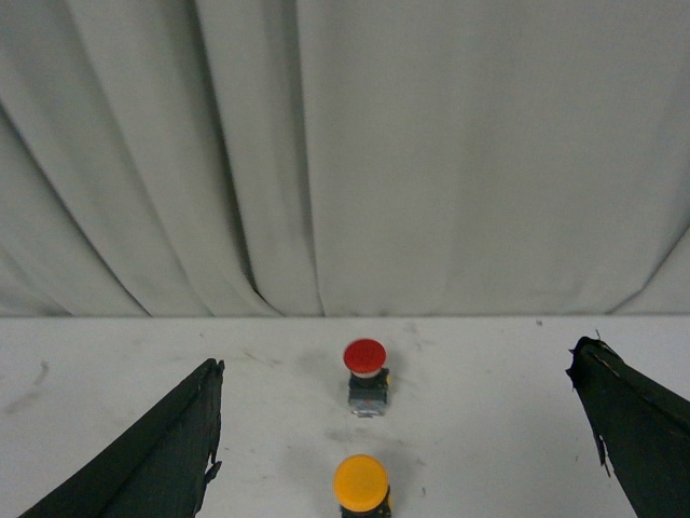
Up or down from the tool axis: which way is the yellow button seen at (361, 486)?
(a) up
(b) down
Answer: b
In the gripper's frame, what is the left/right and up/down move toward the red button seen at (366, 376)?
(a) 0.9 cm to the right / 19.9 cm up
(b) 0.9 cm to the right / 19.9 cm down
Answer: b
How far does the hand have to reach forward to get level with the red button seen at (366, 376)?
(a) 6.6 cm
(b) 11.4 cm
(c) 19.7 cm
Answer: c
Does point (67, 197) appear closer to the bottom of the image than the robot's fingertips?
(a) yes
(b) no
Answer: b
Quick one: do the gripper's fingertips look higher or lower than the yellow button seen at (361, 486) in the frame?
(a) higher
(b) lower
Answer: a
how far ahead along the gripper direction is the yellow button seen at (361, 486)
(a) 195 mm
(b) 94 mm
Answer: b
